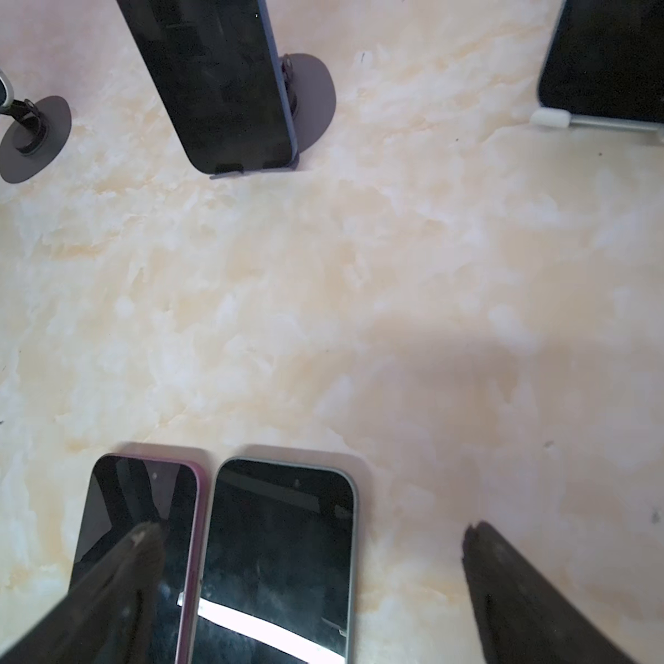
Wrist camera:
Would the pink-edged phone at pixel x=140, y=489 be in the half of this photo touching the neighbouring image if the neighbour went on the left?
Yes
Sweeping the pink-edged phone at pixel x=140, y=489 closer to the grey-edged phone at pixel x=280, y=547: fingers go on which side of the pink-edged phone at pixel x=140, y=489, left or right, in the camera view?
Left
